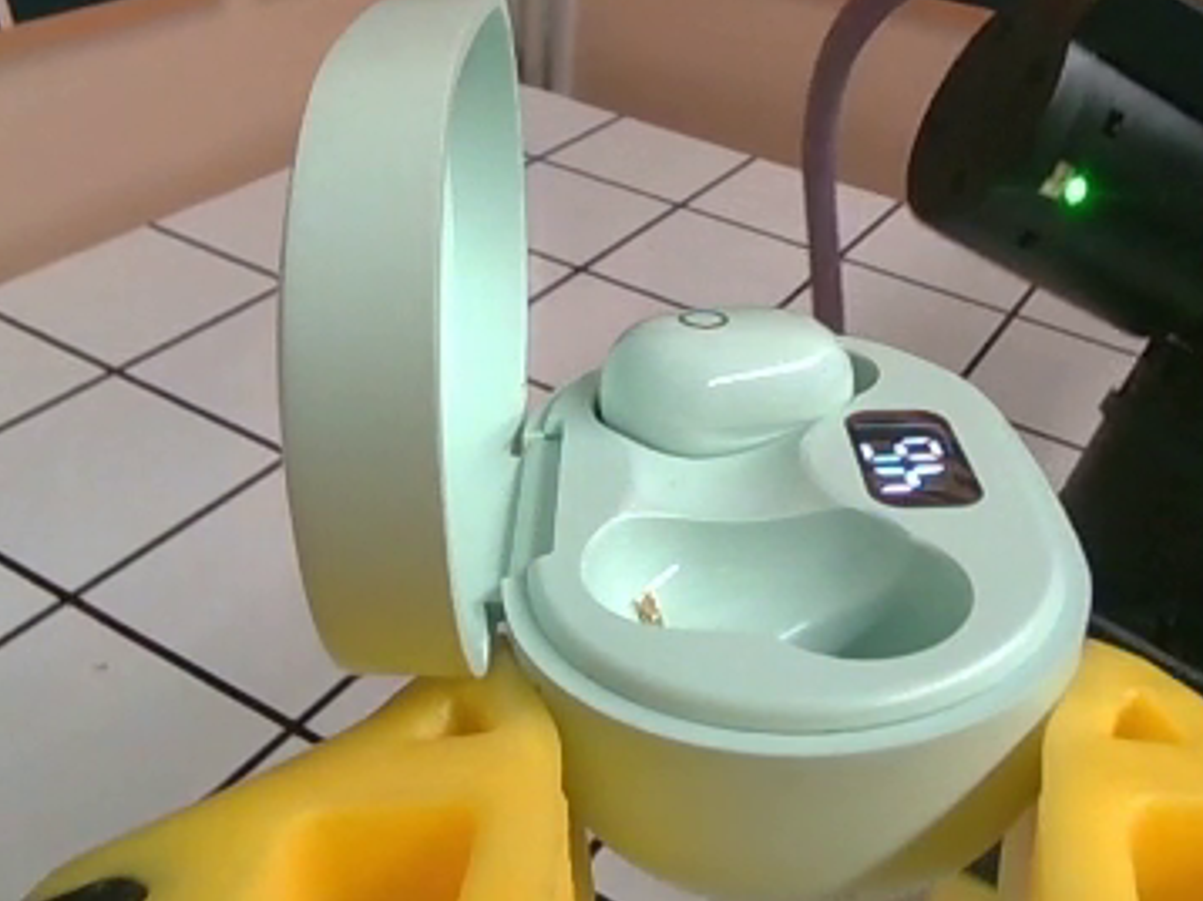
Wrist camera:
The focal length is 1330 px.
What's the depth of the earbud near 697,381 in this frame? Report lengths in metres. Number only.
0.104
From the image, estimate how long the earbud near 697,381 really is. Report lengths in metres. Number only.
0.021
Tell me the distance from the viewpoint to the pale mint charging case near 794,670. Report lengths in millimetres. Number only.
77
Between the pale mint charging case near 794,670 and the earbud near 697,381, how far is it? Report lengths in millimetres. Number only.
31
